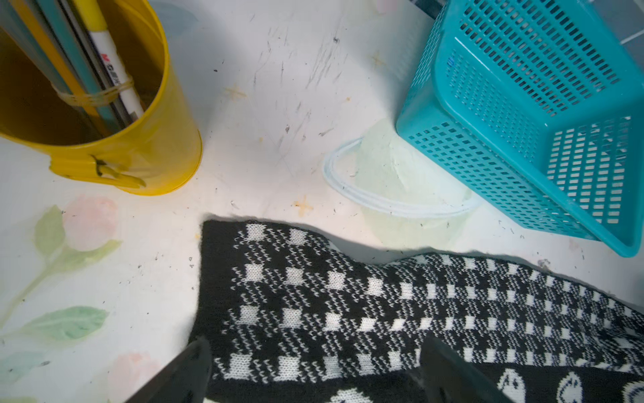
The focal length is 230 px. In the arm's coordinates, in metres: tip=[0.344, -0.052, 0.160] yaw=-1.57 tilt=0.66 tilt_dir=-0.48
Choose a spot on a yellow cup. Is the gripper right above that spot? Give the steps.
Yellow cup: at (146, 160)
Where the gripper would land: (268, 283)
Gap right in the image ≈ -0.088 m
Gap up in the image ≈ 0.088 m
Image right, in the arm's axes = (cos(yaw), sin(yaw)) = (cos(-1.57), sin(-1.57)) = (0.001, -1.000)
Image up, in the arm's axes = (-sin(yaw), cos(yaw)) = (1.000, 0.001)
Move = gap right · image right + gap up · image up = -0.088 · (0.001, -1.000) + 0.088 · (1.000, 0.001) = (0.088, 0.088) m
Target = tip + move = (0.344, -0.052) + (0.088, 0.088) = (0.432, 0.036) m
Distance to move = √(0.088² + 0.088²) = 0.124 m
Lined up (within 0.02 m)? 0.124 ≥ 0.02, so no
